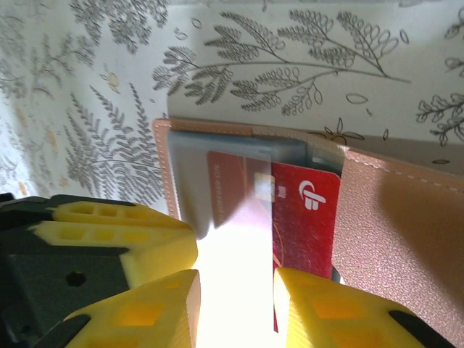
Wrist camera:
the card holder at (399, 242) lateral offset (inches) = right: 1.8
